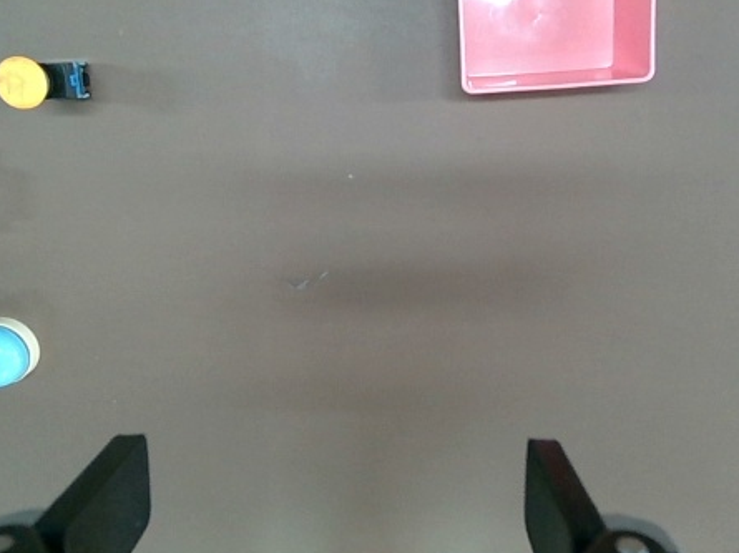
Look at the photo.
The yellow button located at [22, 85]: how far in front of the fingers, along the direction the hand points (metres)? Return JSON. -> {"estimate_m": 0.333}
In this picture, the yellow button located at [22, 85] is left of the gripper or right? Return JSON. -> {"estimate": "left"}
